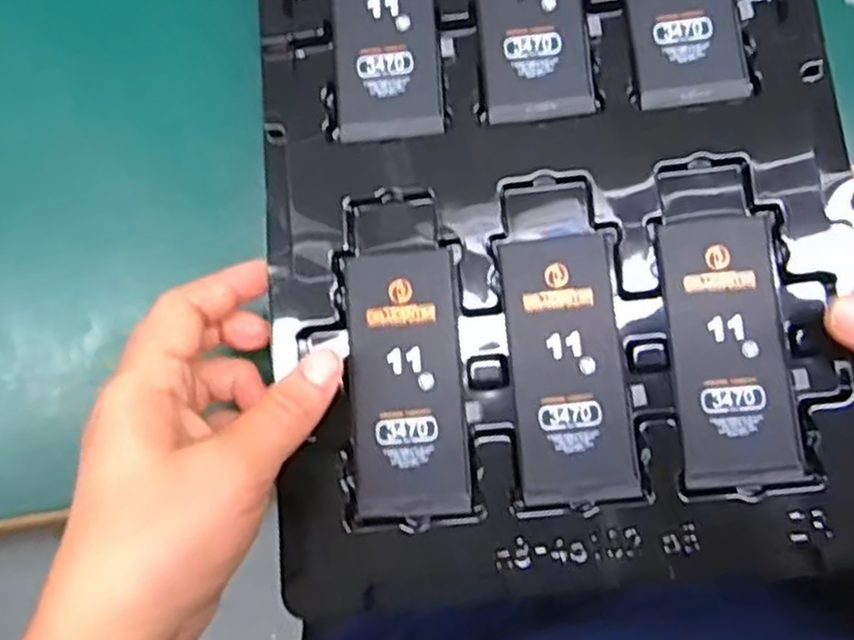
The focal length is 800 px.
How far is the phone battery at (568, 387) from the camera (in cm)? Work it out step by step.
Opposite edges: (552, 237), (584, 505)
Real size ≈ 10.3 cm
Size in the image = √((584 − 552)² + (505 − 237)²) = 270 px
Distance = focal length × real size ÷ size in the image = 800 × 10.3 ÷ 270 = 30.5 cm
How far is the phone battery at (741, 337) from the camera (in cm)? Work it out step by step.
Opposite edges: (715, 217), (748, 488)
Real size ≈ 10.3 cm
Size in the image = √((748 − 715)² + (488 − 217)²) = 273 px
Distance = focal length × real size ÷ size in the image = 800 × 10.3 ÷ 273 = 30.2 cm
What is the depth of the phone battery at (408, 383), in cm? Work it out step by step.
Opposite edges: (397, 247), (414, 521)
Real size ≈ 10.5 cm
Size in the image = √((414 − 397)² + (521 − 247)²) = 275 px
Distance = focal length × real size ÷ size in the image = 800 × 10.5 ÷ 275 = 30.5 cm
